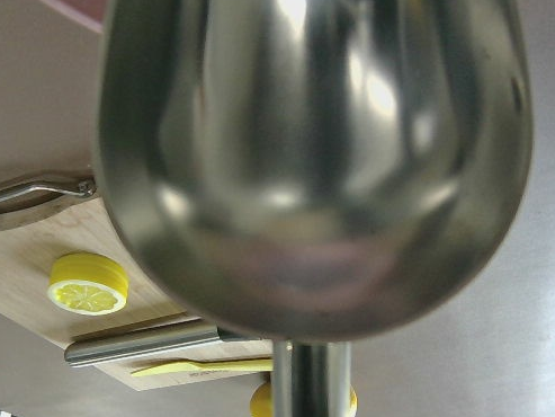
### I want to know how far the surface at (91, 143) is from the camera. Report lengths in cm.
32.5 cm

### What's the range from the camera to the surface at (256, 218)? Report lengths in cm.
9.2 cm

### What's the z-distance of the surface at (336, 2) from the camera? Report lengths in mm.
85 mm

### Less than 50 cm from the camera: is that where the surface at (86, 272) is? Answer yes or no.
Yes

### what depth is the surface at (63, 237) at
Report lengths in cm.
37.2 cm

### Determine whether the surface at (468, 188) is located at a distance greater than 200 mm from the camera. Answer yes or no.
No

